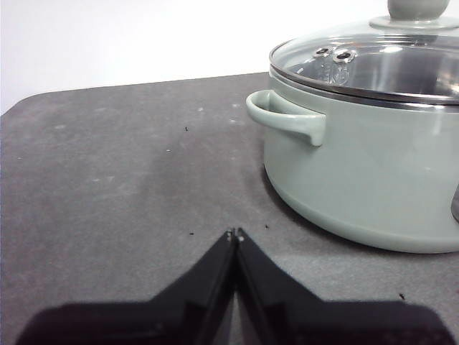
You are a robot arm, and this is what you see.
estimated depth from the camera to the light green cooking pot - 22 centimeters
